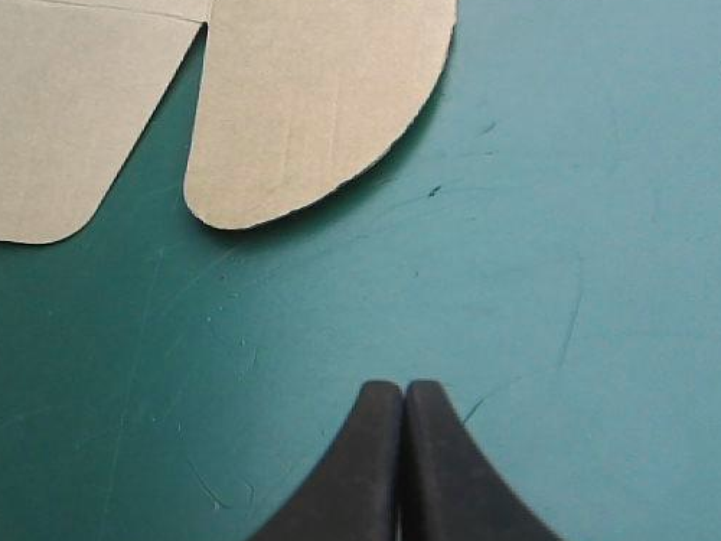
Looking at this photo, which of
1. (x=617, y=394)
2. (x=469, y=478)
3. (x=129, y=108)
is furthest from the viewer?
(x=129, y=108)

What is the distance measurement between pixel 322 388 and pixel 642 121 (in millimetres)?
154

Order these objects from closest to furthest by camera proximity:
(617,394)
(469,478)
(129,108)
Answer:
(469,478)
(617,394)
(129,108)

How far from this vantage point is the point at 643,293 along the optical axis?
0.24 metres

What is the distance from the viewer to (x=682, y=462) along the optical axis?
21.7 centimetres

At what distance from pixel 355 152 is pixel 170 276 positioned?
80 mm

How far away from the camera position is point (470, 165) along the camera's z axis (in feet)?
0.85

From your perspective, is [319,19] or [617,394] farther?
[319,19]

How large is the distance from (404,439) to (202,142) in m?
0.20

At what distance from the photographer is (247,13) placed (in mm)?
293

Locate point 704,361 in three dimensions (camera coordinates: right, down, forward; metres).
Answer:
(0.111, 0.029, 0.228)

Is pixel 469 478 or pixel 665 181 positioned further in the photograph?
pixel 665 181

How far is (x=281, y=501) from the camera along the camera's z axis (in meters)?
0.22

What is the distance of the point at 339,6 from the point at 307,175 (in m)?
0.08

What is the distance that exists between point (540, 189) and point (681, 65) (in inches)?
3.12

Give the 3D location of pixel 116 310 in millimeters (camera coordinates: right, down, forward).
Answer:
(-83, 14, 249)

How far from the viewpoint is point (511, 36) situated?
281 millimetres

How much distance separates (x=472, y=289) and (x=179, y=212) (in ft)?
0.36

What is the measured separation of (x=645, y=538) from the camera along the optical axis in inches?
8.25

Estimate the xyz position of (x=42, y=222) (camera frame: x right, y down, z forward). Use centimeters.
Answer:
(-11.4, -1.7, 26.3)

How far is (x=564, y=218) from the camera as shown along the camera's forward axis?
25.0 centimetres

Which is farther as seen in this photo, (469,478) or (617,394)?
(617,394)

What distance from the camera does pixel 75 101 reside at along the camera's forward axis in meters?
0.28
